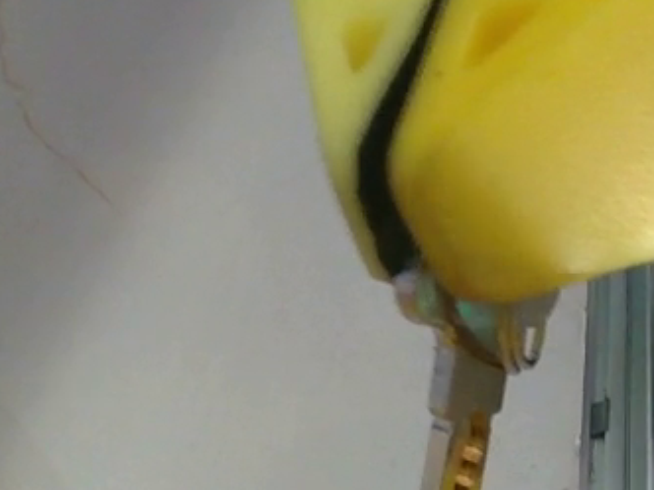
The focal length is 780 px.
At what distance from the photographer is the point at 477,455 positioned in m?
0.073

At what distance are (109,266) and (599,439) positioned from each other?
21.7cm

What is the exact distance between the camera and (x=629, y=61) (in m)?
0.052

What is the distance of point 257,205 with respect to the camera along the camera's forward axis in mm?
350

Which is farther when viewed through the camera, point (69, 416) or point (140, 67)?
point (140, 67)

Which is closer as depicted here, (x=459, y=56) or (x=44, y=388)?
(x=459, y=56)

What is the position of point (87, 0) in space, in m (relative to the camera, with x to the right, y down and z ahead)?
(-0.118, -0.120, 0.399)

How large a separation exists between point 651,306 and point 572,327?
49 mm

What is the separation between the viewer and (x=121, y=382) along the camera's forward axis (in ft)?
0.947

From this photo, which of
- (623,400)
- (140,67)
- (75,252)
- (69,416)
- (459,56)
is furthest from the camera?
(140,67)

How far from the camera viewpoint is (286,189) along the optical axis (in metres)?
0.360

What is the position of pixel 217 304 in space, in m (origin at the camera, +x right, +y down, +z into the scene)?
(-0.044, 0.024, 0.317)

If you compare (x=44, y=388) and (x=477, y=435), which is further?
(x=44, y=388)

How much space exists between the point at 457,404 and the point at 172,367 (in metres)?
0.238

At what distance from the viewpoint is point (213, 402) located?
0.293 metres

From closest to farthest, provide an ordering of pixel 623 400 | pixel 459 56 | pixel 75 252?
pixel 459 56 < pixel 75 252 < pixel 623 400

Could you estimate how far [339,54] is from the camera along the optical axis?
0.220ft

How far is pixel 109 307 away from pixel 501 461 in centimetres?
16.6

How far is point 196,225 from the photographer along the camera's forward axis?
337 millimetres

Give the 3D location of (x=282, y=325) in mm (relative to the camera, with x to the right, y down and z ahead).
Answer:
(-18, 33, 318)

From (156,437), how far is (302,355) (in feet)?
0.215

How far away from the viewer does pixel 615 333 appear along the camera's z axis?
1.173 ft

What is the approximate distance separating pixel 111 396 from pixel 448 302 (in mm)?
245
